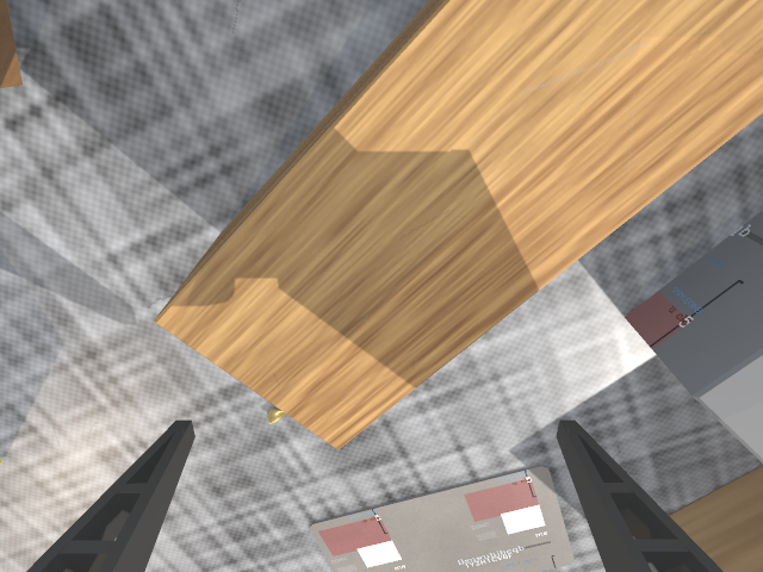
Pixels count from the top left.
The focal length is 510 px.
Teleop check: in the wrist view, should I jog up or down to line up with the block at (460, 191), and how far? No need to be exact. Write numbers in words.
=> Up by seven centimetres
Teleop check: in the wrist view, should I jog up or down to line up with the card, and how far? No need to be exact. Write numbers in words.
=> Down by seven centimetres
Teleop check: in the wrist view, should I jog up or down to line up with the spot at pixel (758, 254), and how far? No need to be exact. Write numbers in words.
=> Up by four centimetres
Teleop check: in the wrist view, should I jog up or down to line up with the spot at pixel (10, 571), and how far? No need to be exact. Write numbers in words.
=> Down by nine centimetres
